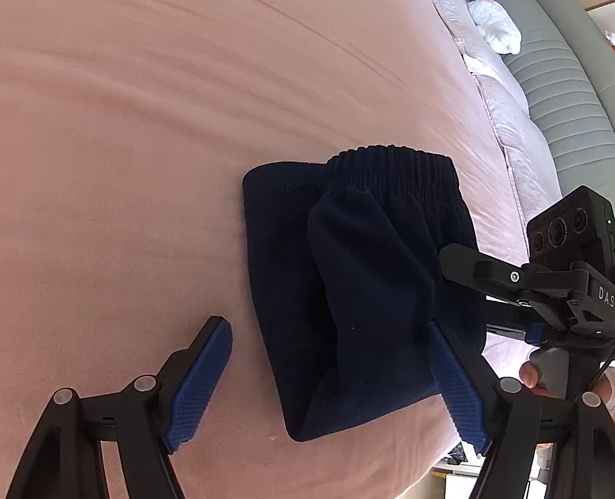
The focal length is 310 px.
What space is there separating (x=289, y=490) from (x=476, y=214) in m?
0.368

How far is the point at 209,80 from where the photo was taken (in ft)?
0.501

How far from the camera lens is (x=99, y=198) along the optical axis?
0.108 metres

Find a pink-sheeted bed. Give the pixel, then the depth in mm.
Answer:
(103, 104), 112 mm

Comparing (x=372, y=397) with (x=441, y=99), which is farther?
(x=441, y=99)

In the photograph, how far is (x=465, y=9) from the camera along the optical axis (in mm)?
771

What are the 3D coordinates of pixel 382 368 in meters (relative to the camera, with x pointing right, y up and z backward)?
(0.029, -0.047, -0.115)

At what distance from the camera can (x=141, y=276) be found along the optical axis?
0.116 metres

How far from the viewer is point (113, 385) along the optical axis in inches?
3.83

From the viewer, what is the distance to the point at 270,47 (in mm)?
189

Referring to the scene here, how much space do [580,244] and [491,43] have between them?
3.615 ft

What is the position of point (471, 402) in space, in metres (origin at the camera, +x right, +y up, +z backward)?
(0.044, -0.043, -0.069)

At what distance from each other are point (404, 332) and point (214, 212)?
100mm

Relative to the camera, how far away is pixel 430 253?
13.2cm

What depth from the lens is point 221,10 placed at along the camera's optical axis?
166 millimetres

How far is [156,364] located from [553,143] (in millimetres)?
1156

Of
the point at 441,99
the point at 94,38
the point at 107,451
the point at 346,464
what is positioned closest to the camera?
the point at 107,451

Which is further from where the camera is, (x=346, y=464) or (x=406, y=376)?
(x=346, y=464)
